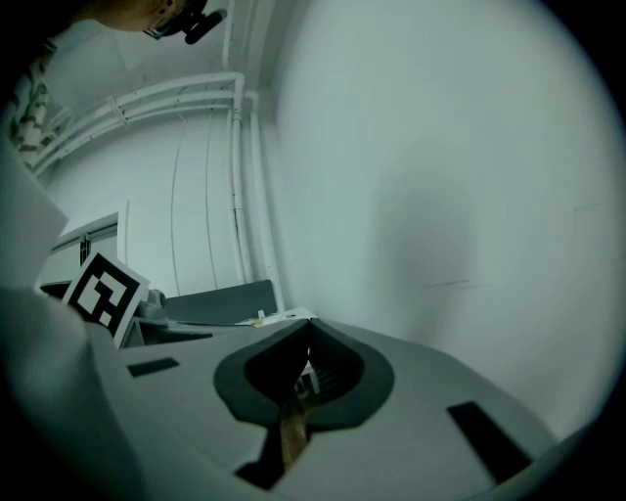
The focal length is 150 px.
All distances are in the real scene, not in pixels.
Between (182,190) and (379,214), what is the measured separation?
4.688 ft

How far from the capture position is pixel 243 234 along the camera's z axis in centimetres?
103.9

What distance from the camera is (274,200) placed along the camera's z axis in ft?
4.040

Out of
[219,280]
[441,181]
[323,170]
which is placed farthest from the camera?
[219,280]

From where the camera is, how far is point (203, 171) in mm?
1032

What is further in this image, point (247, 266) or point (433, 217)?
point (247, 266)

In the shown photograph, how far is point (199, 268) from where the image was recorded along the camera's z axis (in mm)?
947

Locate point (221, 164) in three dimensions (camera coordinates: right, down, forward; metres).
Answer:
(-0.789, -0.714, 1.091)

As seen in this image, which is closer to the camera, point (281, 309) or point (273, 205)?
point (281, 309)

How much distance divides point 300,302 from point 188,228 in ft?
3.550

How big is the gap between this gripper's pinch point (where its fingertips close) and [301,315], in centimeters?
86.6

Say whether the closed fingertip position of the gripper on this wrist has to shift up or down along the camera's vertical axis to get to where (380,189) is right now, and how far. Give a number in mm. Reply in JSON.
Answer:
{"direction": "up", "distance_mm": 221}

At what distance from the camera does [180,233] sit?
3.029 feet

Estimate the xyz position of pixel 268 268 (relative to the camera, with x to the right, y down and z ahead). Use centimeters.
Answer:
(-30.8, 16.3, 103.5)

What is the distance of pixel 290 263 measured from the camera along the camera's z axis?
3.929ft

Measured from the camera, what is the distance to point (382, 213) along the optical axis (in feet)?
1.341

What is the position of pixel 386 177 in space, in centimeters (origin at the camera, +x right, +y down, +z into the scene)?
(21.3, -19.2, 36.8)

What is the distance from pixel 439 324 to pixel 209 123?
2.149 m

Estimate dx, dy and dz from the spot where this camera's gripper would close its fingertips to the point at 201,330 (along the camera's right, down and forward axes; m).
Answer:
(-0.089, 0.021, -0.005)

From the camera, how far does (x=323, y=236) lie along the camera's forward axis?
762mm

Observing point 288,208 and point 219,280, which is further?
point 288,208

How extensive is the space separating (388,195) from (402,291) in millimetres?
278

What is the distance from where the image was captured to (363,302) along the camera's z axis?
0.552 m

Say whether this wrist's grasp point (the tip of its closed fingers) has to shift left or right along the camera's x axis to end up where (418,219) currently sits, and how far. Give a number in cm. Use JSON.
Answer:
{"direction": "right", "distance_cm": 26.6}

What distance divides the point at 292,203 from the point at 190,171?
966 millimetres

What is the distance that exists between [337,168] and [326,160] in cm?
10.7

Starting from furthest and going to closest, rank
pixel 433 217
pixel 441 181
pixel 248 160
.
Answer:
1. pixel 248 160
2. pixel 433 217
3. pixel 441 181
